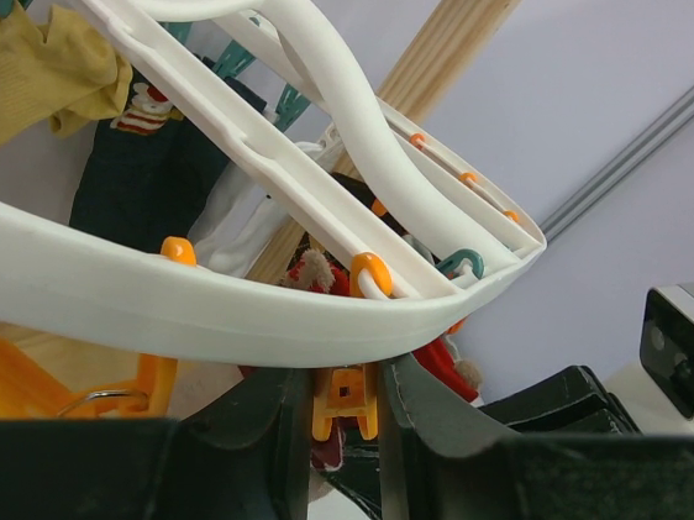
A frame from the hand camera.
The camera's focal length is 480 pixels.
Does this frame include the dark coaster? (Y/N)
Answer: N
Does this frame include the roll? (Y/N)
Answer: N
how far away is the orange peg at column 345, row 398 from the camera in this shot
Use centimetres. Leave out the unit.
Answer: 13.3
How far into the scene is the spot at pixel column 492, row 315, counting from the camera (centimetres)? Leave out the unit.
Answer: 99.0
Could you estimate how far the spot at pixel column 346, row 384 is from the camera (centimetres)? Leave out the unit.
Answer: 13.3
